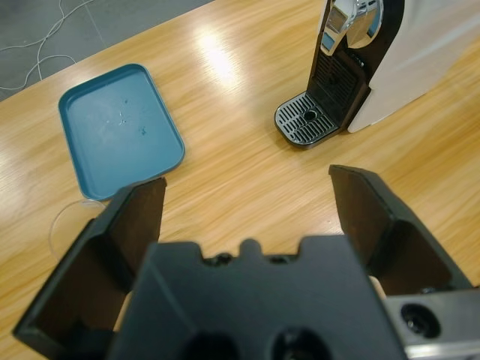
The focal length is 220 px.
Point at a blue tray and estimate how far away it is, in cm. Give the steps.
Pixel: (124, 139)
Edges: (69, 151), (165, 109)
Size in pixels = √((165 - 69)² + (151 - 109)²) = 105 px
Real size ≈ 16.9 cm
Distance = focal length × real size / size in pixels = 220 × 16.9 / 105 = 35.4 cm
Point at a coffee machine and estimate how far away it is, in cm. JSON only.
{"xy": [384, 52], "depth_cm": 21.1}
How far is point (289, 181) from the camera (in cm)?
33.4
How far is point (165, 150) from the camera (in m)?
0.359
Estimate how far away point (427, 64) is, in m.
0.268
